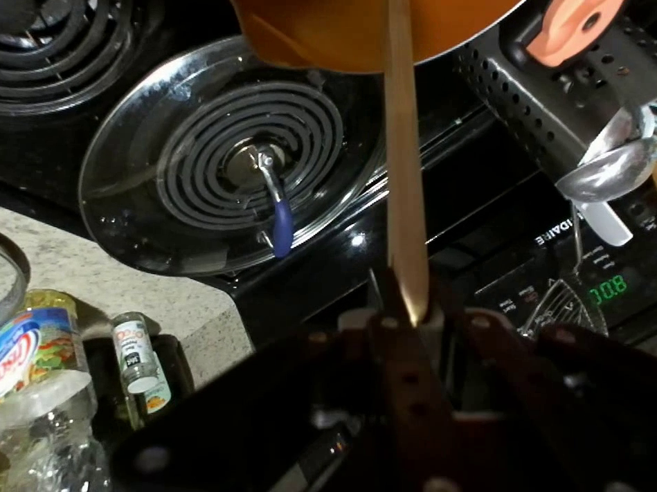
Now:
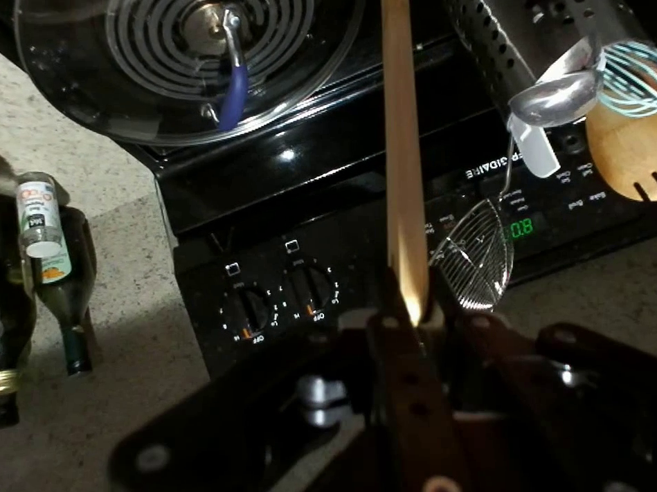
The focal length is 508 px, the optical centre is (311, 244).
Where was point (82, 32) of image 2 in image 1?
[137, 197]
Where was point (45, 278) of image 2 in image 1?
[149, 408]
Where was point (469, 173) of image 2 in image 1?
[539, 239]
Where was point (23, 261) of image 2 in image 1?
[127, 398]
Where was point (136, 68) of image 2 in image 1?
[192, 215]
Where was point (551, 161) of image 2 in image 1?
[621, 230]
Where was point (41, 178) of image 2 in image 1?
[132, 317]
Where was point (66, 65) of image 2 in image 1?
[133, 226]
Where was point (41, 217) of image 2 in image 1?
[136, 355]
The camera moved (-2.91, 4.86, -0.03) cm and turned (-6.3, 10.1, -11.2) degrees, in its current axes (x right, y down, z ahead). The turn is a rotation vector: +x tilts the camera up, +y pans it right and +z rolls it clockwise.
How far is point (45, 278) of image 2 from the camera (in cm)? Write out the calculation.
In image 1: (149, 408)
Lens distortion: small
Without the rotation = (149, 408) rotated by (6.3, -10.1, 11.2) degrees = (24, 314)
Shift in y = 314 - 278 = 36 px
Pixels from centre = 314 - 244 = 70 px
Depth = (focal length * move down - pixels from centre * move ahead) / shift = (508 * 4.86 - 70 * (-0.03)) / 36 = (2468.88 - (-2.1)) / 36 = 2470.98 / 36 = 68.6 cm
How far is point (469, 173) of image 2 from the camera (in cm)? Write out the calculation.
In image 1: (539, 239)
Lens distortion: small
Without the rotation = (539, 239) rotated by (6.3, -10.1, 11.2) degrees = (441, 219)
Shift in y = 219 - 173 = 46 px
Pixels from centre = 219 - 244 = -25 px
Depth = (focal length * move down - pixels from centre * move ahead) / shift = (508 * 4.86 - (-25) * (-0.03)) / 46 = (2468.88 - 0.75) / 46 = 2468.13 / 46 = 53.7 cm
